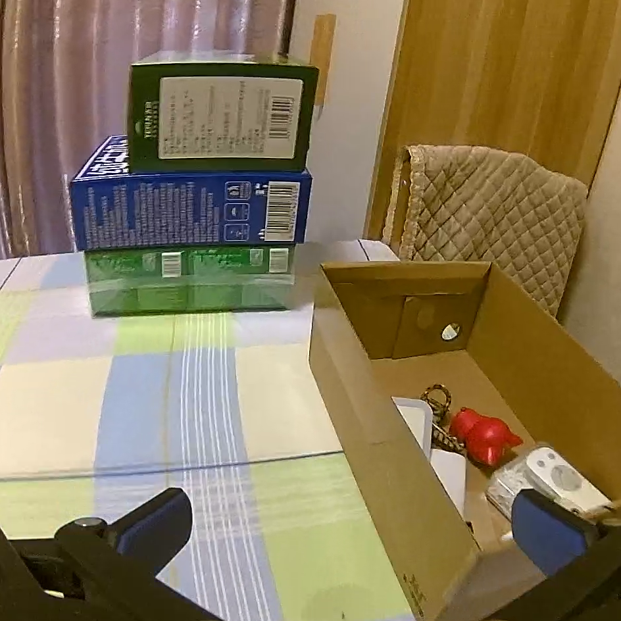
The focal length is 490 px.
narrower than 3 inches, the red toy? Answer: Yes.
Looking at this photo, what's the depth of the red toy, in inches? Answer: 18
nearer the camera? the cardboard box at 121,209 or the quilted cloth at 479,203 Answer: cardboard box
